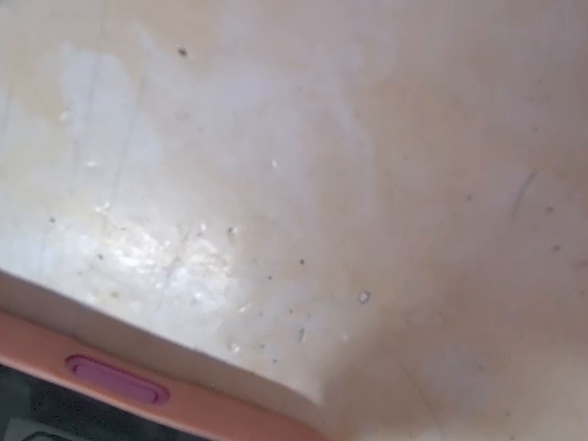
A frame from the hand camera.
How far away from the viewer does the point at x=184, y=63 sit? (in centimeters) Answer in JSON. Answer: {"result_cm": 7.2}
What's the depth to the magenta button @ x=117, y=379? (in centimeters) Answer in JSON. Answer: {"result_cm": 9.1}
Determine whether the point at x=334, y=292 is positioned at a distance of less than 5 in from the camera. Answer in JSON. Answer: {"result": true}
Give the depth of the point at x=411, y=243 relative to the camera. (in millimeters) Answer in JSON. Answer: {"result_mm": 78}
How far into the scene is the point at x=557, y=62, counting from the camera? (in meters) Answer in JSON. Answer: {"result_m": 0.066}
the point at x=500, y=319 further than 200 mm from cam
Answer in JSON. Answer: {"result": false}
